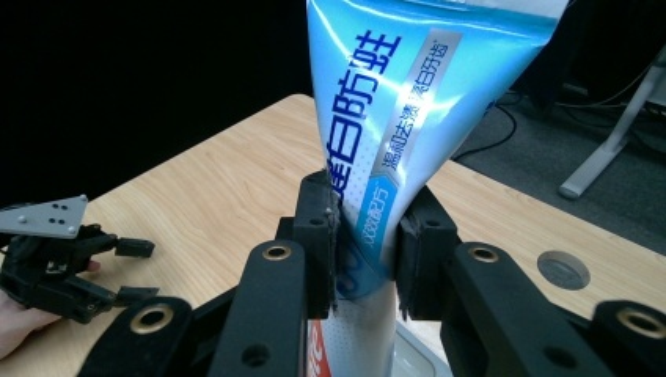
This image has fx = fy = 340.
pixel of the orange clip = Not in this picture
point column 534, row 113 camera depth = 65.0 inches
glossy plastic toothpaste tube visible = Yes
